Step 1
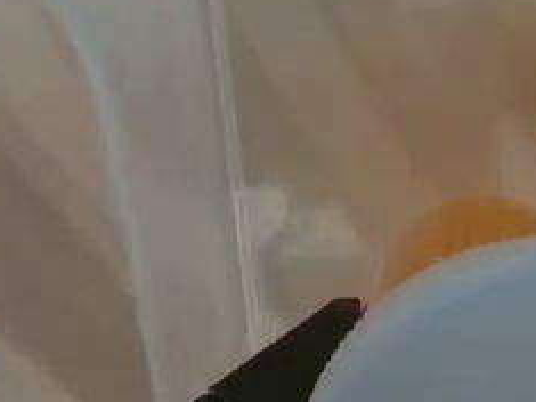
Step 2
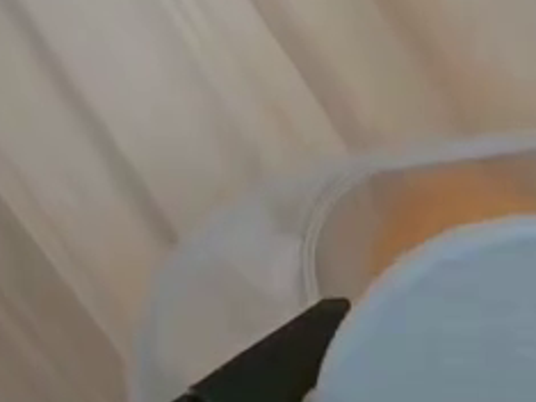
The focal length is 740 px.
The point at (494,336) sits 69 millimeters from the camera.
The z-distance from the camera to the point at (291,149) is 152 millimeters.
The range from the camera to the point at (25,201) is 160 millimeters.
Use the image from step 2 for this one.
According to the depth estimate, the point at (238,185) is 154 millimeters from the camera.
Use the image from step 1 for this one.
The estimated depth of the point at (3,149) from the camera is 146 millimeters.
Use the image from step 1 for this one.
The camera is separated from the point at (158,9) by 137 millimeters.
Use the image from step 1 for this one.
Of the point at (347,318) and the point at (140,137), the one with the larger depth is the point at (140,137).
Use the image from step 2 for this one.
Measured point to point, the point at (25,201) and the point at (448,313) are 111 millimeters apart.
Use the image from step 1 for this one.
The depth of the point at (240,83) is 141 millimeters.
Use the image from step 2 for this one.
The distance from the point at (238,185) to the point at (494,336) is 91 millimeters.
